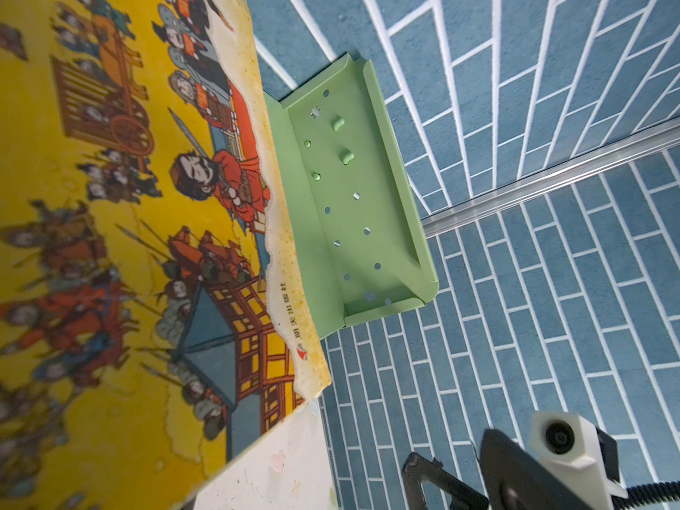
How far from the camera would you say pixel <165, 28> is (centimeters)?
10.6 cm
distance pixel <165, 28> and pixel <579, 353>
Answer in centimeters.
65.0 cm
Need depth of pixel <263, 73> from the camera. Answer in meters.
0.246 m
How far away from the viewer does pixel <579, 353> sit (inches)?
18.9 in
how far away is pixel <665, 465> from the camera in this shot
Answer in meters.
0.410 m
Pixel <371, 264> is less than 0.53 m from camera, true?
yes
